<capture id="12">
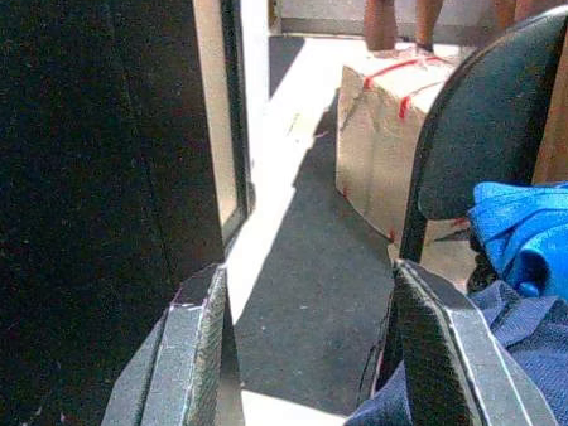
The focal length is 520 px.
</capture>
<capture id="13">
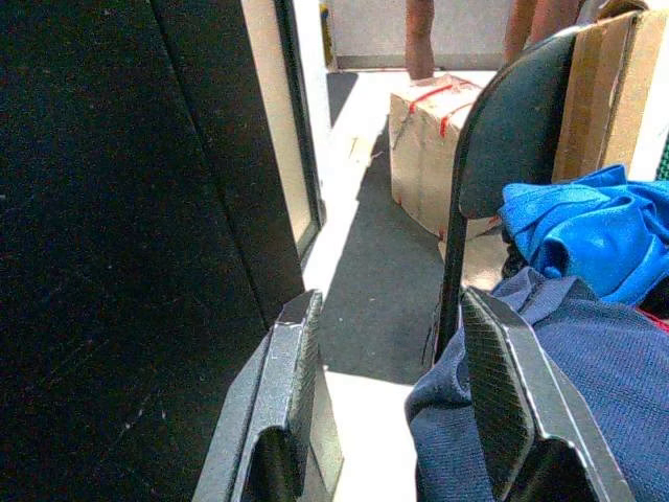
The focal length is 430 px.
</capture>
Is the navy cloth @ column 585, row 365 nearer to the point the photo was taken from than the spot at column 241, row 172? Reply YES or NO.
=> YES
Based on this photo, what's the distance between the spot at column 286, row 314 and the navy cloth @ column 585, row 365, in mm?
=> 143 mm
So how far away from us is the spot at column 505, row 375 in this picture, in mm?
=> 77 mm
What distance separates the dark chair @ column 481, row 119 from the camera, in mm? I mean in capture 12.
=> 444 mm
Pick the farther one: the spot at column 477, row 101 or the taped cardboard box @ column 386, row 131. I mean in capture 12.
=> The taped cardboard box @ column 386, row 131
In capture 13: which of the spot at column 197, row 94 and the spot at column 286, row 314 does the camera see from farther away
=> The spot at column 197, row 94
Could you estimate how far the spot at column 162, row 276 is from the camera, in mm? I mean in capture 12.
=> 312 mm
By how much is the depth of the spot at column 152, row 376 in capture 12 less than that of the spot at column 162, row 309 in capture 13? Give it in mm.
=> 139 mm
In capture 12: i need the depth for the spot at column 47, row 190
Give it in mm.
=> 195 mm
